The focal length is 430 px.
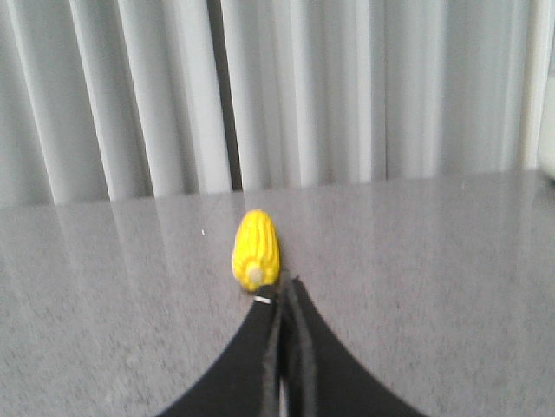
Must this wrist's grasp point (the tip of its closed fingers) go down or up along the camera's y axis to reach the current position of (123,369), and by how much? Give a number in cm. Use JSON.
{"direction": "down", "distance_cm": 10.4}

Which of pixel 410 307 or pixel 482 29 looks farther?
pixel 482 29

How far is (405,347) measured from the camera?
0.34 metres

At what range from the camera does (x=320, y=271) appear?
0.47m

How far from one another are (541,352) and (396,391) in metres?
0.12

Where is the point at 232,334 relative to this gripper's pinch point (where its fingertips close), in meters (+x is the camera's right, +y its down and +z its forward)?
(-0.040, 0.086, 0.258)

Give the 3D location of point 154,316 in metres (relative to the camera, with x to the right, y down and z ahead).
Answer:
(-0.116, 0.114, 0.413)

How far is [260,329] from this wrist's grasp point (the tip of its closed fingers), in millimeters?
30

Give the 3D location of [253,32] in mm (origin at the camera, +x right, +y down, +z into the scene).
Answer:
(-36, -280, 725)

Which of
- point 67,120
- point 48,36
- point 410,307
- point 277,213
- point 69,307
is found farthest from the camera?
point 67,120

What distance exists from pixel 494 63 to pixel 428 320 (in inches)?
21.47

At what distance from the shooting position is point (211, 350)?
356 mm

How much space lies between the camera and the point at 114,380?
33.2cm

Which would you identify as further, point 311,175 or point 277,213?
point 311,175

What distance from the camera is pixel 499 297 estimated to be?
1.292 feet

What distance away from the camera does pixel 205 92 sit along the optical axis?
0.76 metres

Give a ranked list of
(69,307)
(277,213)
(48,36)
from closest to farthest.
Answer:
(69,307) → (277,213) → (48,36)

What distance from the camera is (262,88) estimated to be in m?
0.76

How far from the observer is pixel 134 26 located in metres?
0.73

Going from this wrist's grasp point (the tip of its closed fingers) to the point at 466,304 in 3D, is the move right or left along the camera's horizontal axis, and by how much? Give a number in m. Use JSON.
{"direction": "right", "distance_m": 0.170}

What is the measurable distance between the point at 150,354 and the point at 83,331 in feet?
0.28

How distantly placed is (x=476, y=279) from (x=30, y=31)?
77.9 cm

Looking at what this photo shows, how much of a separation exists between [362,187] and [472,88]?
255 millimetres

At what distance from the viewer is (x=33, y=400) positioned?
319 mm

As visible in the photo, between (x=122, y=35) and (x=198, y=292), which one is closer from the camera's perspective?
(x=198, y=292)

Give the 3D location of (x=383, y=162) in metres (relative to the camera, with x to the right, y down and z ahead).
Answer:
(0.200, -0.065, 0.787)

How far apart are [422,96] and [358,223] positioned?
29.6 centimetres
